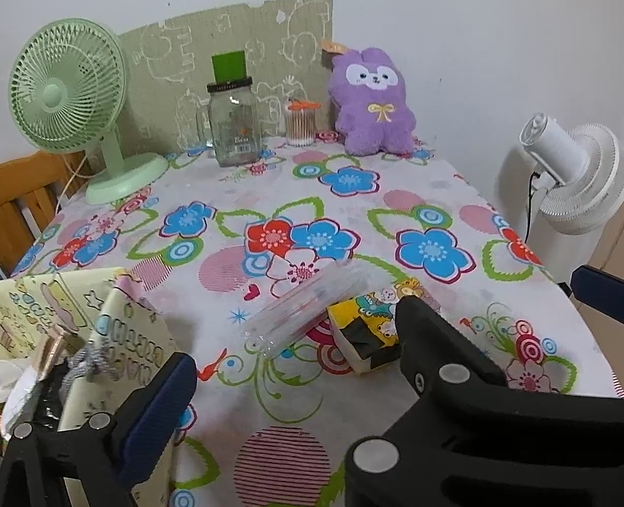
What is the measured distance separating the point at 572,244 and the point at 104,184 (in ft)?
4.778

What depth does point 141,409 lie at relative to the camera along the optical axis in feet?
0.246

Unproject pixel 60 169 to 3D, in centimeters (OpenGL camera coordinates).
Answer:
(-56.7, 19.6, -52.0)

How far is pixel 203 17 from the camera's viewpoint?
17.17 inches

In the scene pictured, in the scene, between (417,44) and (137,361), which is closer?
(137,361)

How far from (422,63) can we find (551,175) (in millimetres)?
371

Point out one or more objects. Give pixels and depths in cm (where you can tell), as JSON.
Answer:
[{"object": "pale yellow fabric basket", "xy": [134, 334], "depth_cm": 14.2}, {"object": "cotton-swab tub", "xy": [301, 125], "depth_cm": 52.3}, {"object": "clear plastic packet", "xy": [307, 314]}, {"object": "white floor fan", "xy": [577, 176], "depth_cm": 48.2}, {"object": "cartoon-print tissue pack", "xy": [368, 324], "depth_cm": 20.4}, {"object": "flowered tablecloth", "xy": [297, 461], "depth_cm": 15.5}]

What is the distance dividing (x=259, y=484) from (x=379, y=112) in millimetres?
504

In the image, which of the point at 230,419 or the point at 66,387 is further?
the point at 230,419

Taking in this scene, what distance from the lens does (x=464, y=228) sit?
1.066ft

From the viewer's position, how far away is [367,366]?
0.191 metres

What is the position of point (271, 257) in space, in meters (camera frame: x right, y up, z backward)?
(-0.039, -0.004, -0.300)

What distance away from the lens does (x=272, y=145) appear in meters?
0.561

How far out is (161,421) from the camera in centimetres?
8.0

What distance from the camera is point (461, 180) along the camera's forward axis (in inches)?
16.59

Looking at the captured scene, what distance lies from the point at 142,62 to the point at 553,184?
35.72 inches

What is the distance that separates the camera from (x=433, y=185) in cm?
40.9

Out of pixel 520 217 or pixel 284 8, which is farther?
pixel 520 217
